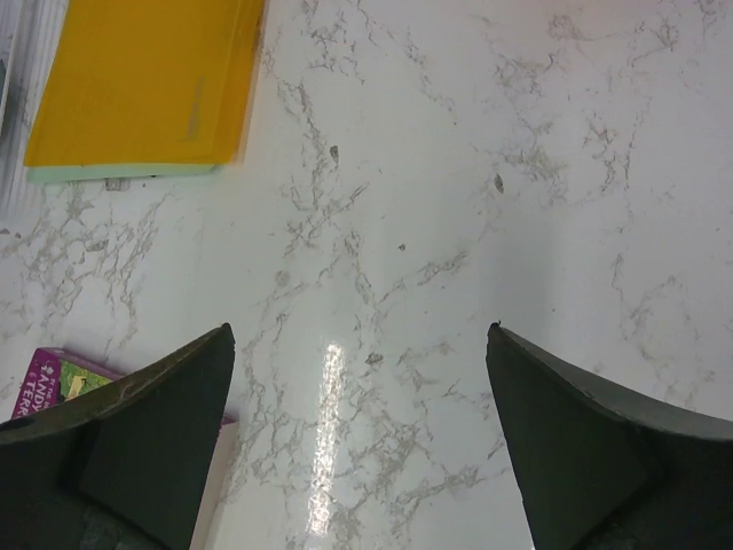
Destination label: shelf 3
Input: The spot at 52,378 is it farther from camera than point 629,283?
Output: yes
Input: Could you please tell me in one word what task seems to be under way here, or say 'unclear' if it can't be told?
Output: Unclear
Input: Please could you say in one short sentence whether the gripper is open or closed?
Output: The gripper is open.
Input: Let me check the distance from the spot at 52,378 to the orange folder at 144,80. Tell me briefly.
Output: Approximately 10.6 in.
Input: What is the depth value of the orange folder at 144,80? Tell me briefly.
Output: 15.7 in from the camera.
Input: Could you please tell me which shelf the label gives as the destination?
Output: Shelf 3
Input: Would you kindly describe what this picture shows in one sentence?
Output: Two dark gripper fingers reach over a white marble-patterned surface, with a flat yellow-orange item on a pale green layer at the upper left and a purple box partly hidden at the lower left.
